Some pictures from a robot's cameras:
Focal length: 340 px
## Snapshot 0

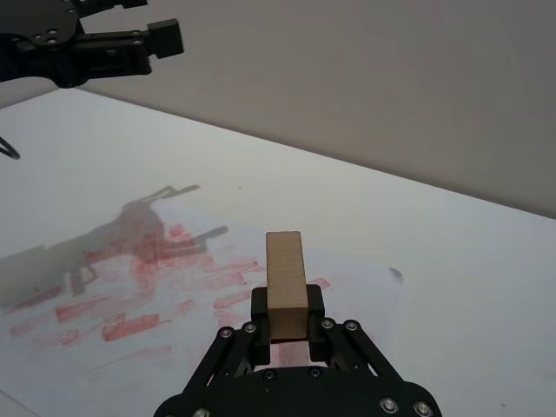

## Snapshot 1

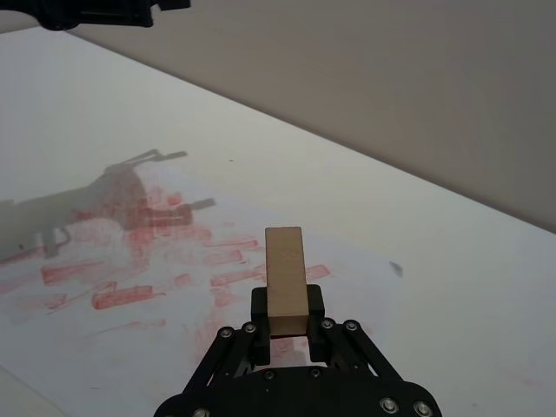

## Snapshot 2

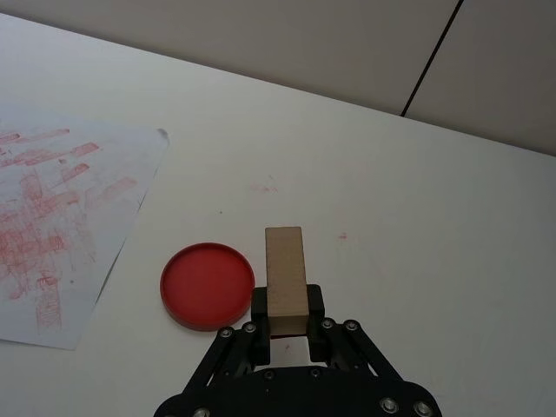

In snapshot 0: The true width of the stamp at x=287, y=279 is 2 centimeters.
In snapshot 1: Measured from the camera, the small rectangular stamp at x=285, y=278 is 16 centimeters away.
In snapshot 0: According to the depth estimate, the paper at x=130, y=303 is 29 centimeters from the camera.
